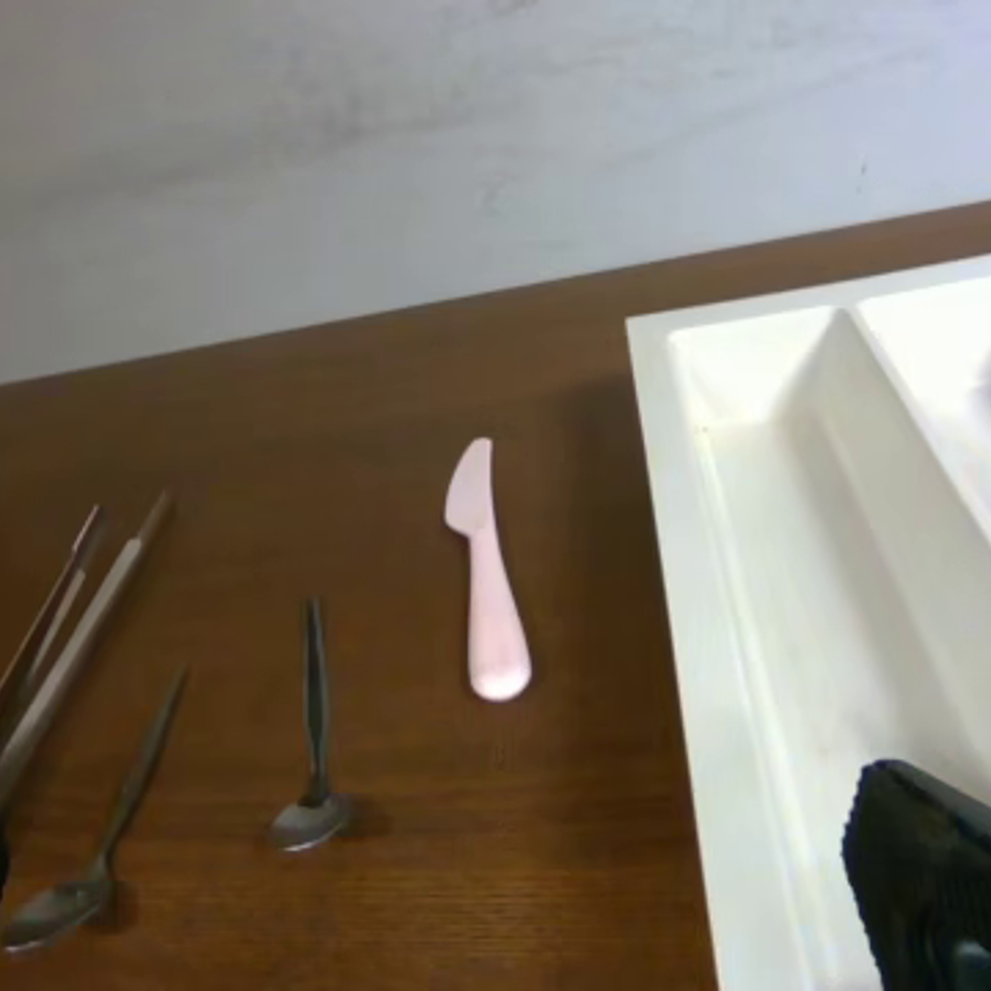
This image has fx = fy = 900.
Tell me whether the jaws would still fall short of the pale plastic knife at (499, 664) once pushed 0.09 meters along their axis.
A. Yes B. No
A.
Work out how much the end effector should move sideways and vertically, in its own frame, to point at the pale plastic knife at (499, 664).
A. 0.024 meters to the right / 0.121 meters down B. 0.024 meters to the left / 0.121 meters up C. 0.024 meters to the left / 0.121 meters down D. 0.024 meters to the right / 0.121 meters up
A.
